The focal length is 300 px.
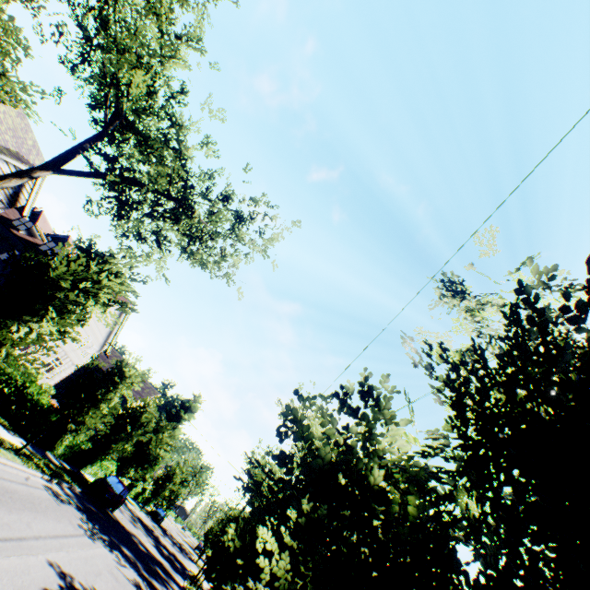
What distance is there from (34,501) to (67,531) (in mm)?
1825

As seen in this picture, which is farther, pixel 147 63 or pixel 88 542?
pixel 147 63

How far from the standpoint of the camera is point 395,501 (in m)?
1.70

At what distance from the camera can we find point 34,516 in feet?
33.3

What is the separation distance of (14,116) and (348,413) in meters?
32.5

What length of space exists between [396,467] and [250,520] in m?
6.98

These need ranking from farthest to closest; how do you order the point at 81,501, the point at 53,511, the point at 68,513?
the point at 81,501 → the point at 68,513 → the point at 53,511

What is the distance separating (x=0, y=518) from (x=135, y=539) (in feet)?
59.2

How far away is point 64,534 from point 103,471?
20785 mm

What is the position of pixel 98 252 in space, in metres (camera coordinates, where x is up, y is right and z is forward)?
(1.57, -7.19, 10.77)

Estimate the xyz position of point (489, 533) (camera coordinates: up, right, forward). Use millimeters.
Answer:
(-1200, 982, 1485)

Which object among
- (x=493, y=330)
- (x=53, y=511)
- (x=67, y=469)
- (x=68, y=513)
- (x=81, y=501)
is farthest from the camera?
(x=67, y=469)

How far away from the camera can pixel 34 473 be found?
44.7ft

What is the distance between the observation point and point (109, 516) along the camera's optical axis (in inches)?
798

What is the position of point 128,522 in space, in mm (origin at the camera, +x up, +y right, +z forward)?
(-19306, -14137, 25062)

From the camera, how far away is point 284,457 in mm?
1630

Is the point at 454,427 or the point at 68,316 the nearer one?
the point at 454,427

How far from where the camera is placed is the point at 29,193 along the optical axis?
21.7m

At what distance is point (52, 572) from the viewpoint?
8289 mm

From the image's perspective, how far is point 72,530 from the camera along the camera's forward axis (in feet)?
40.0

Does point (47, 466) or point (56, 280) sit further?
point (47, 466)

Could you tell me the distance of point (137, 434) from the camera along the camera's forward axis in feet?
70.1

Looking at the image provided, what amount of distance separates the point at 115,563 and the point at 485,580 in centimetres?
1836
